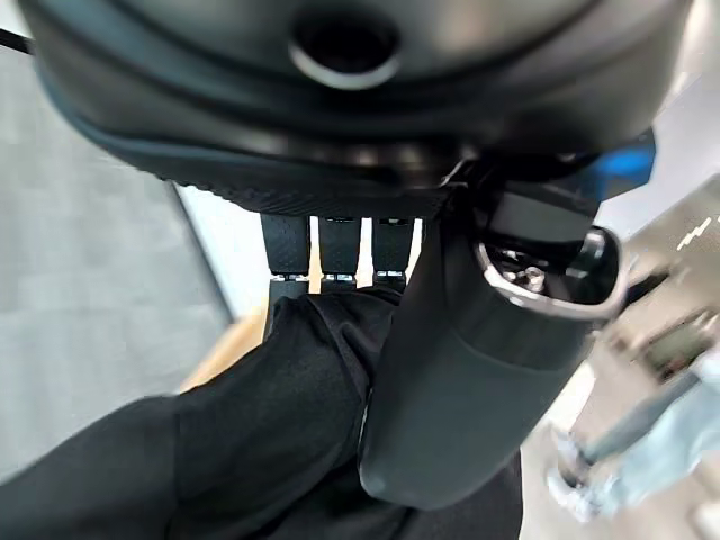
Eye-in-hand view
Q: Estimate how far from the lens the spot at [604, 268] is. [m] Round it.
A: Around 0.06 m
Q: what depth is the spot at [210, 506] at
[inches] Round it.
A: Around 3 in
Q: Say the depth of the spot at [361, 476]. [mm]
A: Around 88 mm
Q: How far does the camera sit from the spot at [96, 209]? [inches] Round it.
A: Around 32 in
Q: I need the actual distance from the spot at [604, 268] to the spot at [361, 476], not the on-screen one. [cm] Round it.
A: Around 7 cm
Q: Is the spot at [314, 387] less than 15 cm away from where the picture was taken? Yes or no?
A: Yes
